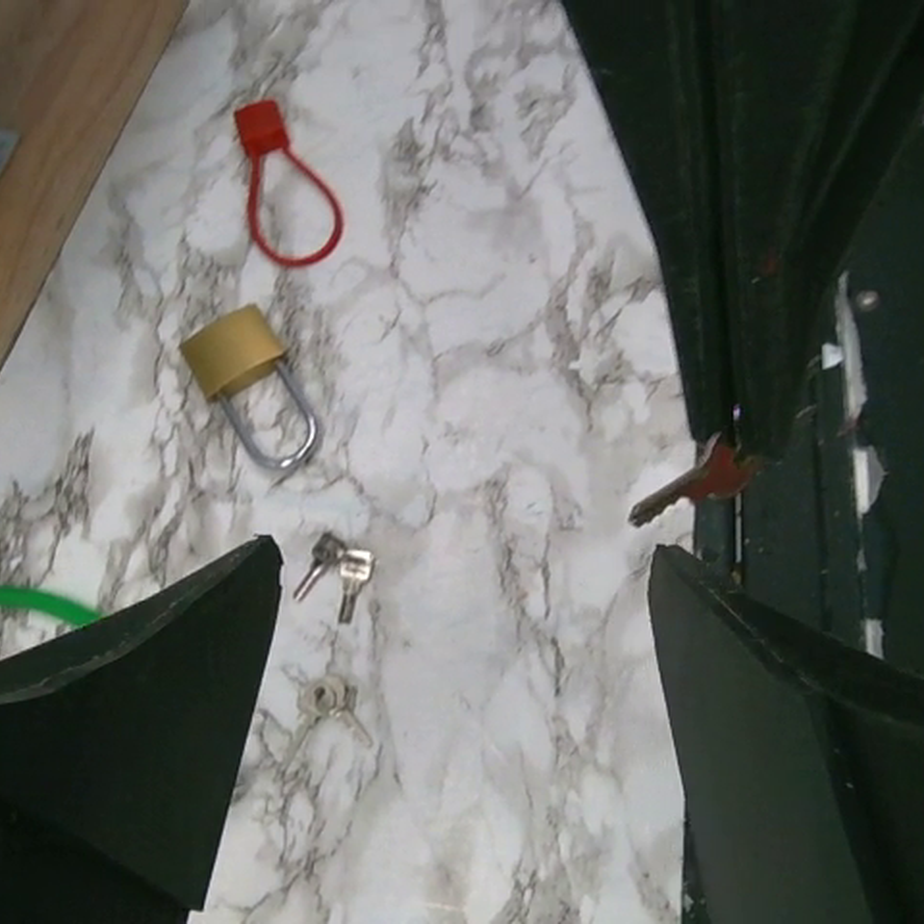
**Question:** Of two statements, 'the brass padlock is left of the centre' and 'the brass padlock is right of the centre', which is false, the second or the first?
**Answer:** The second

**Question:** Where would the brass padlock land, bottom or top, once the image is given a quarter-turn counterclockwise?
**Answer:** Bottom

